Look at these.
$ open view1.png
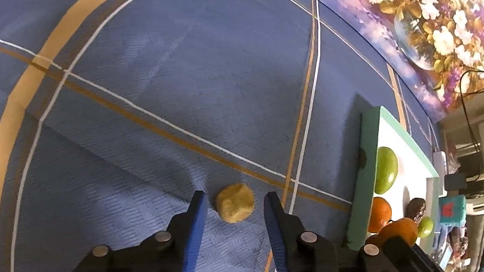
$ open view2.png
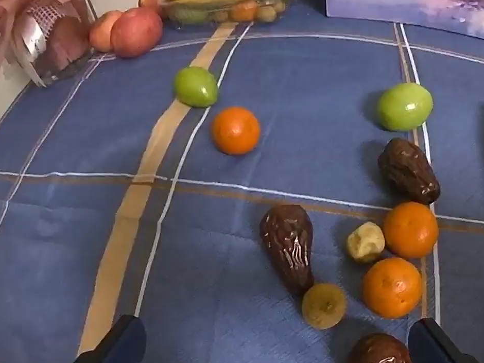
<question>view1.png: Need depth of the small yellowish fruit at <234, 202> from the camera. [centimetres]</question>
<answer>13 centimetres</answer>
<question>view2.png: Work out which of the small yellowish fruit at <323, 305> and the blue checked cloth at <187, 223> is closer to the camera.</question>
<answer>the small yellowish fruit</answer>
